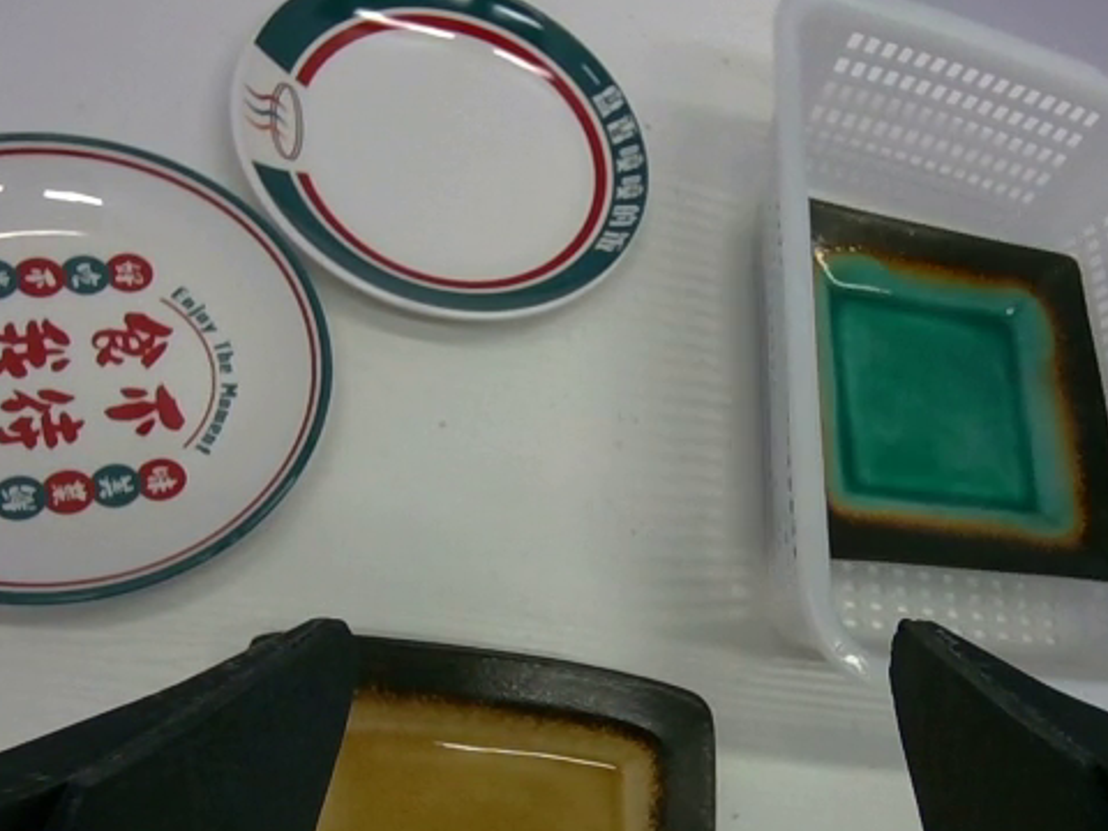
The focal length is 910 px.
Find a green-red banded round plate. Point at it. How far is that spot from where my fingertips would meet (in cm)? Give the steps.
Where the fingertips would meet: at (619, 640), depth ≈ 14.9 cm
Green-red banded round plate: at (453, 137), depth ≈ 45.0 cm
Ahead = object depth - fingertip depth = 45.0 - 14.9 = 30.1 cm
Right of the fingertips ≈ -9.5 cm
Down from the fingertips ≈ -21.9 cm
Total distance = sqrt(ahead^2 + right^2 + down^2) = sqrt(30.1^2 + (-9.5)^2 + (-21.9)^2) = 38.4 cm
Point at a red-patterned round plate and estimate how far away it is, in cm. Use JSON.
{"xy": [72, 356], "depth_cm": 36.3}
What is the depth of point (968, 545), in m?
0.448
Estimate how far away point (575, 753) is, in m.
0.379
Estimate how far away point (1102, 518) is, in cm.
48.5
